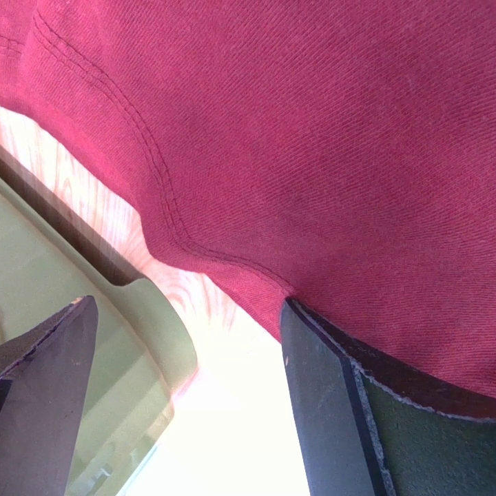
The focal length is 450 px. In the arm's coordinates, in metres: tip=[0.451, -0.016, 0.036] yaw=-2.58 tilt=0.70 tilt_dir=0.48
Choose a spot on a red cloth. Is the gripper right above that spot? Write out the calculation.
Red cloth: pixel (359, 152)
Spot straight below the gripper: (218, 282)
Gap right in the image ≈ 0.030 m
Gap up in the image ≈ 0.065 m
Image right, in the arm's axes = (cos(yaw), sin(yaw)) = (cos(-2.58), sin(-2.58)) = (-0.846, -0.533)
Image up, in the arm's axes = (-sin(yaw), cos(yaw)) = (0.533, -0.846)
Move = gap right × image right + gap up × image up = 0.030 × (-0.846, -0.533) + 0.065 × (0.533, -0.846) = (0.009, -0.071) m
Goal = tip + move = (0.451, -0.016) + (0.009, -0.071) = (0.460, -0.087) m
Length of the move = √(0.009² + (-0.071)²) = 0.072 m
Lined up (within 0.02 m)? 0.072 ≥ 0.02, so no
